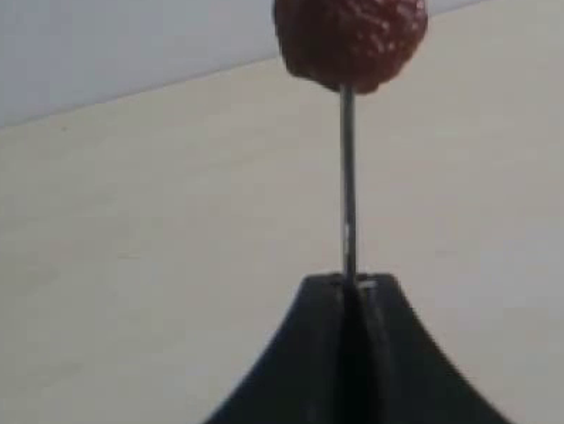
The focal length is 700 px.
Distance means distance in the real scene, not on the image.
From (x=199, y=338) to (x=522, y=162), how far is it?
0.20 metres

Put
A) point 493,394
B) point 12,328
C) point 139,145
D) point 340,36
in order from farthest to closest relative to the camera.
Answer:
1. point 139,145
2. point 12,328
3. point 493,394
4. point 340,36

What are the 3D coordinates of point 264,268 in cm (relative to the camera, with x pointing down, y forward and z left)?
(3.0, 37.6, 0.9)

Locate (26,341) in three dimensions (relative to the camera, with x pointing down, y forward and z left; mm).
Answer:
(63, 372, 127)

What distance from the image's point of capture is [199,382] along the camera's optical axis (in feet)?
1.11

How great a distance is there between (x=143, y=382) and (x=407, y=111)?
22.6 cm

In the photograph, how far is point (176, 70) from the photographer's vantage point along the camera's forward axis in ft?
1.65

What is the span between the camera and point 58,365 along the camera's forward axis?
1.177 ft

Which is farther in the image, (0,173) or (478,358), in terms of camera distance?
(0,173)

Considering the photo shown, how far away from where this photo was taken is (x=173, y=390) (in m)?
0.34

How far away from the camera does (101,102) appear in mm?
505

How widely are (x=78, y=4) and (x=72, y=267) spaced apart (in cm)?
17.1

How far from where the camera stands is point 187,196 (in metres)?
0.42

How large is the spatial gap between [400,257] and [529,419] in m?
0.10

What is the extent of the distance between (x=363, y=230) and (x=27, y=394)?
0.593 ft

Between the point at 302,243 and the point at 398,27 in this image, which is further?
the point at 302,243

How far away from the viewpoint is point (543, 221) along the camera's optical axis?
1.192 ft

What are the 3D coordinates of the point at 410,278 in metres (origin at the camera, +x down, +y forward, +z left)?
(0.034, 0.354, -0.065)

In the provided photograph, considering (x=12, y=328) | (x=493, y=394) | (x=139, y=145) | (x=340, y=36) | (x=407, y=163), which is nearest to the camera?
(x=340, y=36)

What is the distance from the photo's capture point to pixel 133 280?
0.39 meters

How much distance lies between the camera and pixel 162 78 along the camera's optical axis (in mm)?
504

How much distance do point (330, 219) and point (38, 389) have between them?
0.17 meters

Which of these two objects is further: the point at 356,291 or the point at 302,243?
the point at 302,243
